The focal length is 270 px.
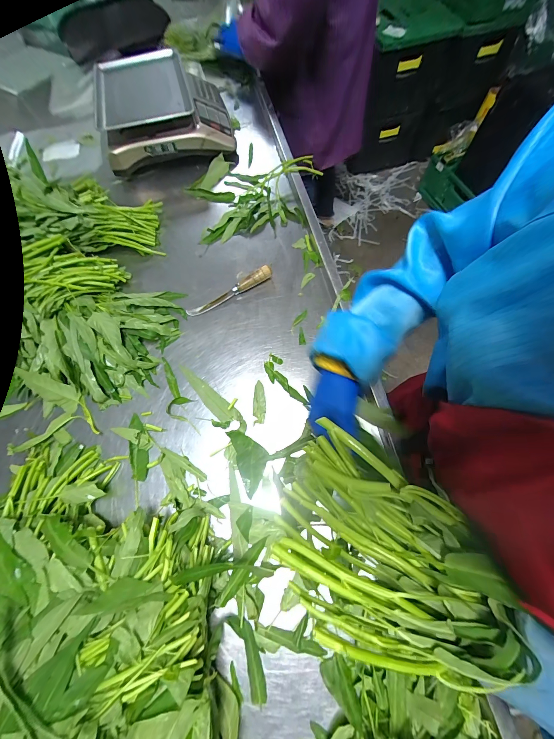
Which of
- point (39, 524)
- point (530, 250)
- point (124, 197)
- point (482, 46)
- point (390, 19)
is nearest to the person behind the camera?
point (530, 250)

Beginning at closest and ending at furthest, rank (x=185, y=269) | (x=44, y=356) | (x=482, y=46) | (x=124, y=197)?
1. (x=44, y=356)
2. (x=185, y=269)
3. (x=124, y=197)
4. (x=482, y=46)

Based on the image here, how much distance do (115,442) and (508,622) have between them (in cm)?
56.2

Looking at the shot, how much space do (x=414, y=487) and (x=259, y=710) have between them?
1.301 feet

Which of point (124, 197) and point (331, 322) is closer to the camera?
point (331, 322)

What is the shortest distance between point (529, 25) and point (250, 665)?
98.01 inches

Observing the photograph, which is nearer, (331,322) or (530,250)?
(530,250)

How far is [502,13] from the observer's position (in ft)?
4.042

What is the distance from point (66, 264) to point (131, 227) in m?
0.163

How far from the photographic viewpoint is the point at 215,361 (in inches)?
21.41

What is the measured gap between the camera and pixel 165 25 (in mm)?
841

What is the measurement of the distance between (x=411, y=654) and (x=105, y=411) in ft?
1.793

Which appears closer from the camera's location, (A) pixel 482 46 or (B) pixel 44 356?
(B) pixel 44 356

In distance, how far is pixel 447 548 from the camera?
0.760 ft

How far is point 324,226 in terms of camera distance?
1.617m

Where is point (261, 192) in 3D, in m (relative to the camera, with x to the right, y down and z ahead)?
(-0.038, -0.445, 0.685)

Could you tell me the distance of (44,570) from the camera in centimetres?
35.8

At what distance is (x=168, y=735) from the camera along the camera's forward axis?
0.289m

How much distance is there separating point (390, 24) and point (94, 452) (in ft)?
6.328

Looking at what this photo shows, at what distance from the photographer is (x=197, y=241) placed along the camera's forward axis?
0.651 metres

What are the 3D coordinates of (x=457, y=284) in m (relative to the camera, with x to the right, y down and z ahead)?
(0.155, -0.073, 0.234)

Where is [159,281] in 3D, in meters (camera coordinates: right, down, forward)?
(-0.268, -0.199, 0.620)

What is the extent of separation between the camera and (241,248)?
64.5cm
